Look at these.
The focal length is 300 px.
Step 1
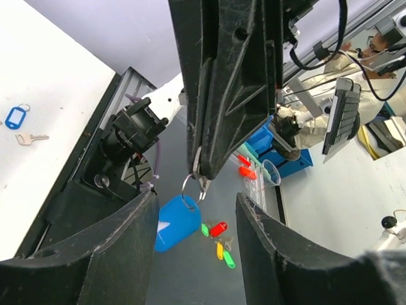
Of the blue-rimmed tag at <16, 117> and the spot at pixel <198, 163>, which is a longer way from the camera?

The blue-rimmed tag at <16, 117>.

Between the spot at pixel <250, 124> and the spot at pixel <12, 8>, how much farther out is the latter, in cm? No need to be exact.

41 cm.

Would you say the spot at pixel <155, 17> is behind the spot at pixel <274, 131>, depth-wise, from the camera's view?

Nope.

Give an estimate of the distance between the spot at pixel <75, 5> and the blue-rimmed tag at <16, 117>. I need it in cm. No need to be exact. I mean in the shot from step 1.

35 cm.

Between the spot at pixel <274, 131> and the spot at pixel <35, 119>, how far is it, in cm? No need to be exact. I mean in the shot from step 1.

112 cm.

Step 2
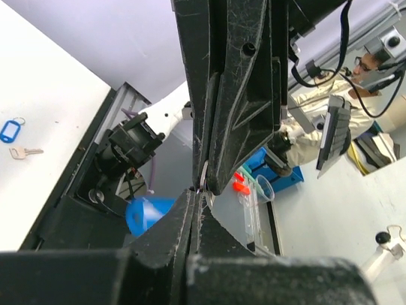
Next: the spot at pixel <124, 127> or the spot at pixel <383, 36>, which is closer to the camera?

The spot at pixel <124, 127>.

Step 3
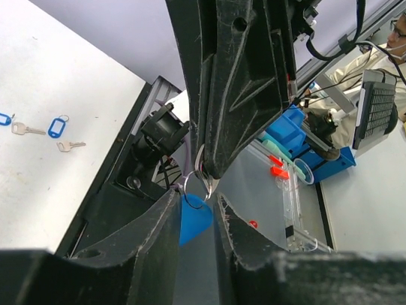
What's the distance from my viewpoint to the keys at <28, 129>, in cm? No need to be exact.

52 cm.

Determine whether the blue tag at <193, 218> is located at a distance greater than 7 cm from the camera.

Yep.

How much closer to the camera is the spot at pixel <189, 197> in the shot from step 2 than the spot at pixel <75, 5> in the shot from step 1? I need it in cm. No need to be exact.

57 cm.

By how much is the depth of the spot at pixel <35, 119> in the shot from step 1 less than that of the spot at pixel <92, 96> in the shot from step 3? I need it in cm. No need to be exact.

14 cm.

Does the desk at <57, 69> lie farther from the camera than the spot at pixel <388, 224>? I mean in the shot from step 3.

Nope.

